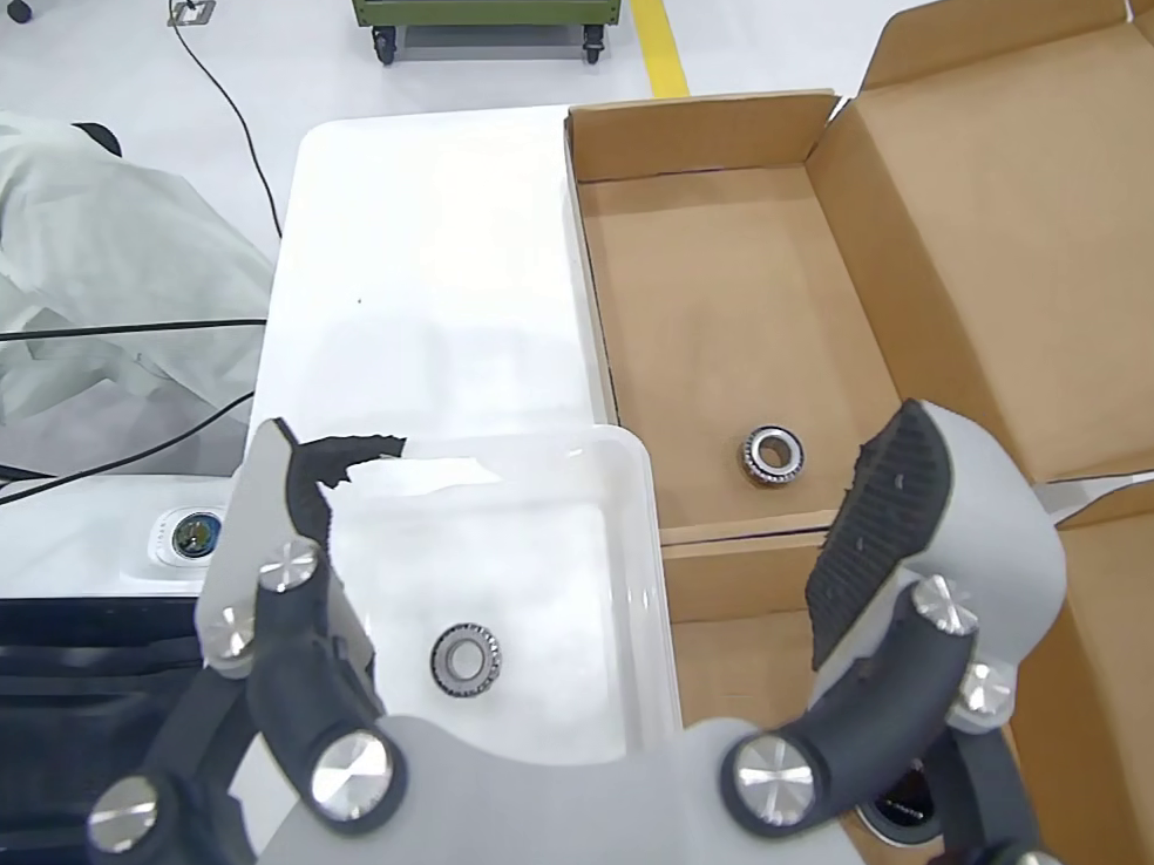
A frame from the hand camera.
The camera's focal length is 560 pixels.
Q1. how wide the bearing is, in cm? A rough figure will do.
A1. 4 centimetres

